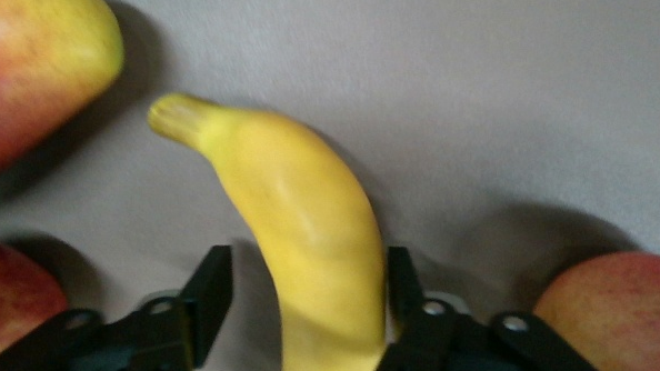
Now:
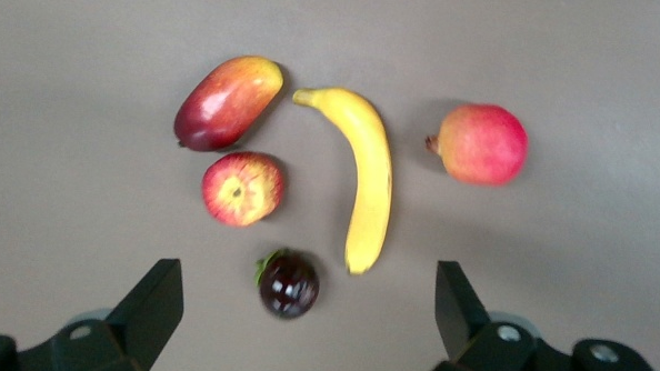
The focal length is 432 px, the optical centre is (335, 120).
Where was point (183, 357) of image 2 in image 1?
out of view
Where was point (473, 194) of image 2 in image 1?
out of view
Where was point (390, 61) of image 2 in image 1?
[436, 78]
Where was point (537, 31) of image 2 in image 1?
out of view
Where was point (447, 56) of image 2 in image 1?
[585, 99]
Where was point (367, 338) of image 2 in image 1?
out of view
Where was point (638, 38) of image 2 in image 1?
out of view
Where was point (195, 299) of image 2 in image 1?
out of view
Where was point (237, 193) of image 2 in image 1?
out of view
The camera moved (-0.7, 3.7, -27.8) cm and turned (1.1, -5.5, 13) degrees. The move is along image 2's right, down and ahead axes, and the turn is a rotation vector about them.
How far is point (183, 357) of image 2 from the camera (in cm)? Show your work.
Same point in image 1: out of view, so can't triangulate
Estimated depth ≈ 46.9 cm
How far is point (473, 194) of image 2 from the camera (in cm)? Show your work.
Same point in image 1: out of view, so can't triangulate
Estimated depth ≈ 42.7 cm
